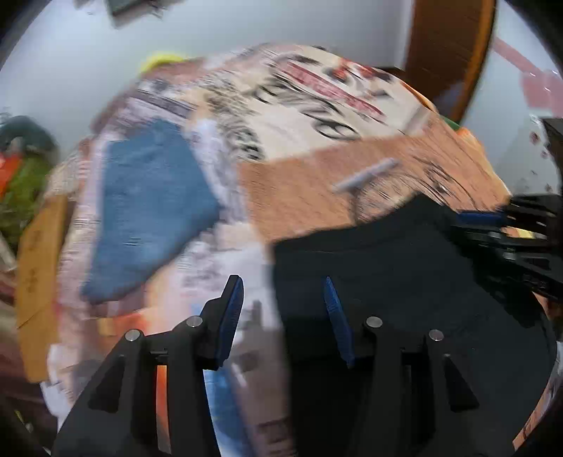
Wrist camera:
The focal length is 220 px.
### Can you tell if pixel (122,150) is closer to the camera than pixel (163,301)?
no

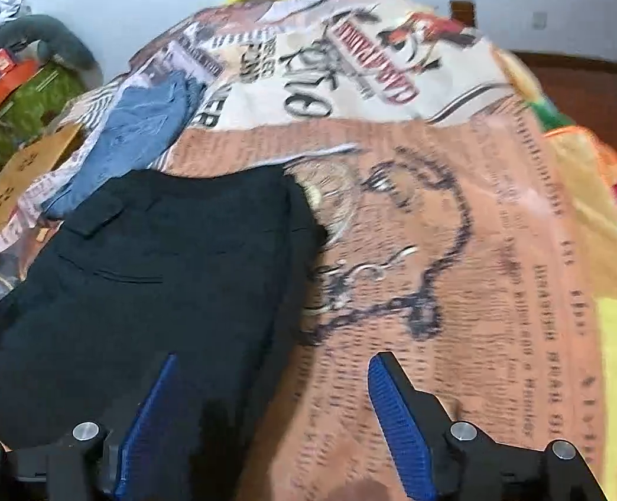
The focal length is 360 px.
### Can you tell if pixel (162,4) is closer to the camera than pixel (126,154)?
no

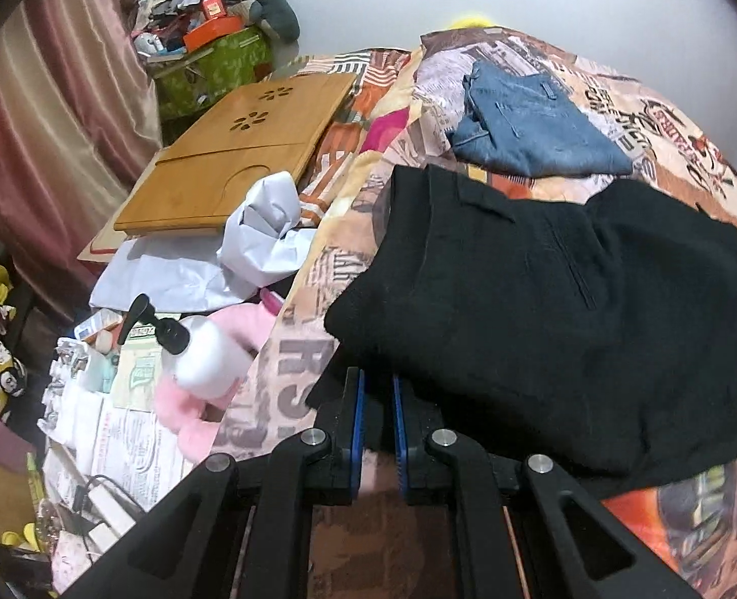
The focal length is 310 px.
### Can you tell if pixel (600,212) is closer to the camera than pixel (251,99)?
yes

